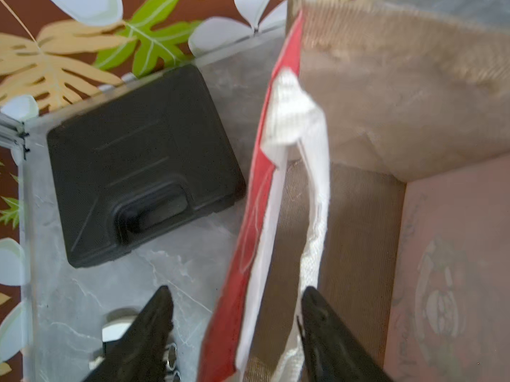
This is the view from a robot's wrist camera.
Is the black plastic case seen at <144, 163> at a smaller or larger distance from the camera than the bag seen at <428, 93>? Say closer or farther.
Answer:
farther
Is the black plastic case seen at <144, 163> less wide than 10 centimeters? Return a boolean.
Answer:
False
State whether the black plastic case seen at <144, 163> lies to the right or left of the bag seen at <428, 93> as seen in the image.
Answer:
left
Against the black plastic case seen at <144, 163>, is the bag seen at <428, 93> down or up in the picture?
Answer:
up
